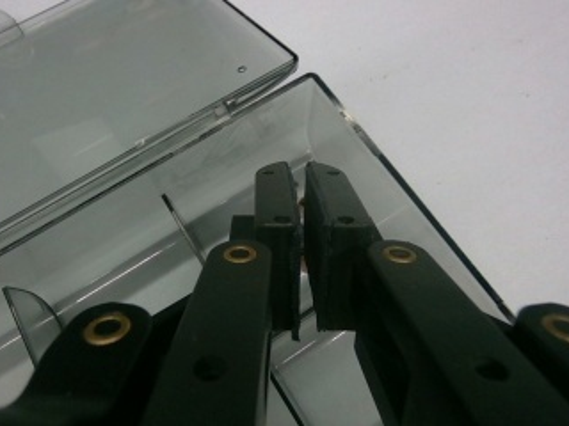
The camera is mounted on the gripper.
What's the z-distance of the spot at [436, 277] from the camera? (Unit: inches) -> 2.8
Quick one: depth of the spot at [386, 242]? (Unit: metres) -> 0.081
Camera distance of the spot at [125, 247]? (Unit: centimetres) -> 15.1
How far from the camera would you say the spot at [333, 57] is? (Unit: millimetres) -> 185
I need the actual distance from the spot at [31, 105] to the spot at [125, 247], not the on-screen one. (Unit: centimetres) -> 8.6
